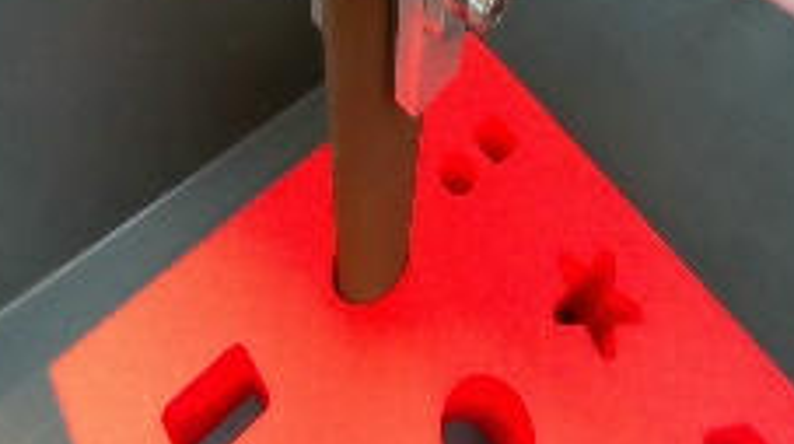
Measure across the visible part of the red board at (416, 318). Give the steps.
Real span ≈ 25.3 cm
Edges: (110, 318), (729, 318)
Span in pixels = 729 - 110 = 619 px
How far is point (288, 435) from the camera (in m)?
0.199
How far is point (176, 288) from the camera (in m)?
0.223
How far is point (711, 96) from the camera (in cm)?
27.4
